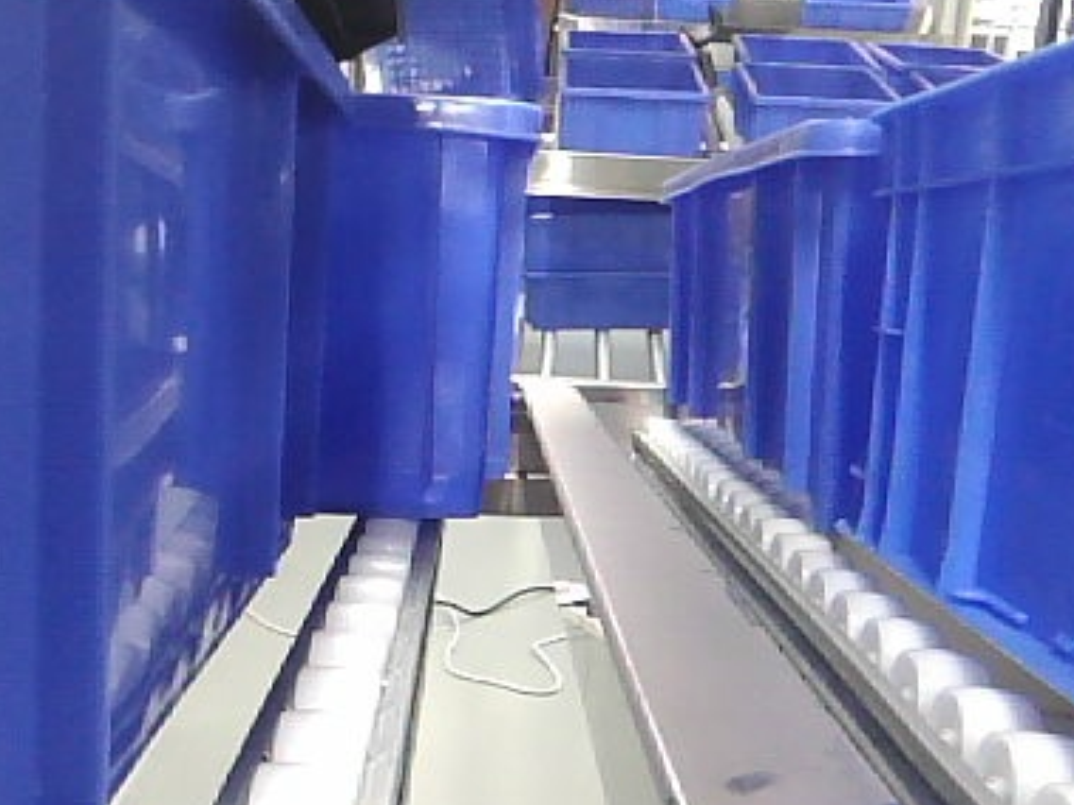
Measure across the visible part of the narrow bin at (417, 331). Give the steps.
True size ≈ 16.9 cm
Endpoints: (400, 515), (440, 100)
Size in the image = sqrt((440 - 400)^2 + (515 - 100)^2) = 417 px
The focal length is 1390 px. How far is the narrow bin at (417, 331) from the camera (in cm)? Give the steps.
Distance = focal length * true size / size in the image = 1390 * 16.9 / 417 = 56.3 cm
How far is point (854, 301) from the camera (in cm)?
54.4
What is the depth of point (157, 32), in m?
0.27
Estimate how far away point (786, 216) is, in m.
0.62
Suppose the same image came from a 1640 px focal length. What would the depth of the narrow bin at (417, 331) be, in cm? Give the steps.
Distance = focal length * true size / size in the image = 1640 * 16.9 / 417 = 66.5 cm
